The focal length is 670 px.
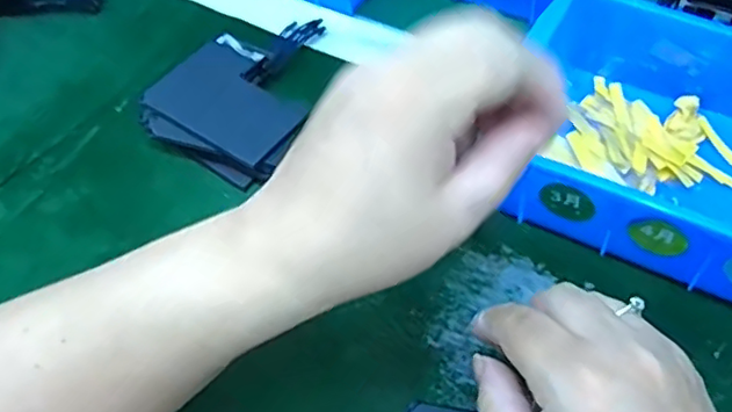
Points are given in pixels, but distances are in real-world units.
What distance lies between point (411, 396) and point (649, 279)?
13.7 cm

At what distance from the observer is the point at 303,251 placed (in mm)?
213

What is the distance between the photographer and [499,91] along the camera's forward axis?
20.7 centimetres

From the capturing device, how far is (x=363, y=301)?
1.117ft

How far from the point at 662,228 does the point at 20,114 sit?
1.246 feet

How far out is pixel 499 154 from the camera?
22.8 centimetres

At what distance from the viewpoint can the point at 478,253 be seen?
35.2 centimetres

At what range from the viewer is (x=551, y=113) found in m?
0.23

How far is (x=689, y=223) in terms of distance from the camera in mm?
287

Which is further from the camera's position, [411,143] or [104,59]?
[104,59]

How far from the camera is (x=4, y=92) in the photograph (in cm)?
45.4

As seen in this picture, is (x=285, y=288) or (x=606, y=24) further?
(x=606, y=24)

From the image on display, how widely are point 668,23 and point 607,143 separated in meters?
0.08

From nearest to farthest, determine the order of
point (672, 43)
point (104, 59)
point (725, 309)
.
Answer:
point (725, 309)
point (672, 43)
point (104, 59)

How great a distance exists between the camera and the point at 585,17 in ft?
1.24

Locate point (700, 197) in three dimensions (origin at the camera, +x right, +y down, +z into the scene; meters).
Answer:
(0.184, -0.005, 0.347)

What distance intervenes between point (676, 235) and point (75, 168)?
0.33 metres

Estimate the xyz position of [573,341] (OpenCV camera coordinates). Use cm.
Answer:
(7.0, 4.6, 21.5)

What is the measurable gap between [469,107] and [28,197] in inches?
11.60

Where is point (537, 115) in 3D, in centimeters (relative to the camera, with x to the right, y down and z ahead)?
(6.1, -3.2, 23.0)

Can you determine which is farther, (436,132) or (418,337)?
(418,337)

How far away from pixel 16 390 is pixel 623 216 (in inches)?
9.97

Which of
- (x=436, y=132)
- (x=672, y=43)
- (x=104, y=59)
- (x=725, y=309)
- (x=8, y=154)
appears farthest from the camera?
(x=104, y=59)
